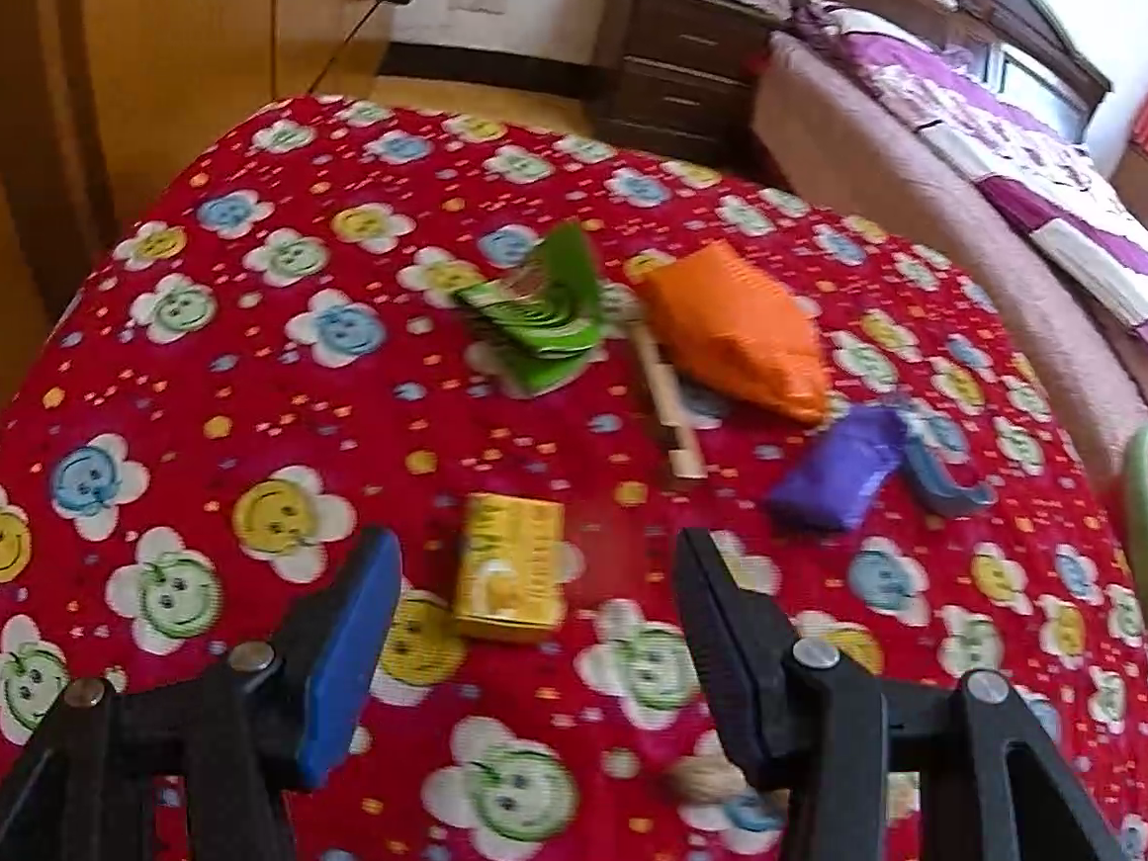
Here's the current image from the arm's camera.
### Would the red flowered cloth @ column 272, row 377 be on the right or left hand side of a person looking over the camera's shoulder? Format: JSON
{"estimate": "left"}

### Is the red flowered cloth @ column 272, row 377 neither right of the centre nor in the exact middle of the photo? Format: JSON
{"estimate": "yes"}

